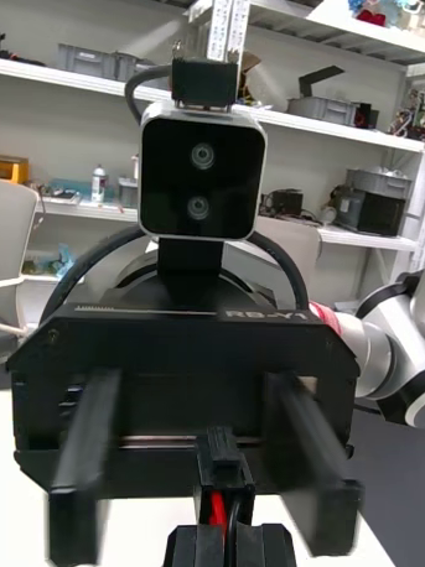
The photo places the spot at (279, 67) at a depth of 3.0 m.
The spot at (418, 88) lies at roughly 3.1 m from the camera.
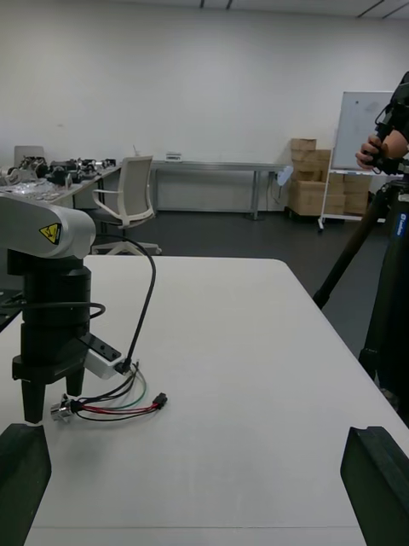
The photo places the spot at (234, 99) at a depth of 4.6 m.
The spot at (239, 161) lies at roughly 4.9 m from the camera.
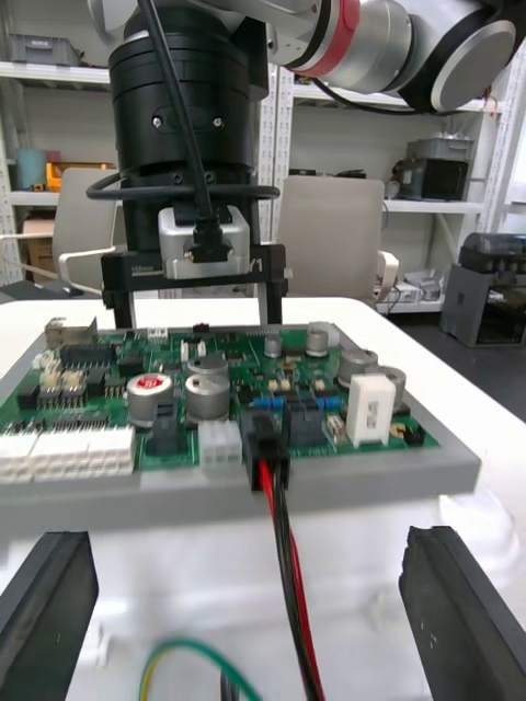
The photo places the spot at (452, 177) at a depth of 2.8 m.
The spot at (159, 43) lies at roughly 0.2 m from the camera.
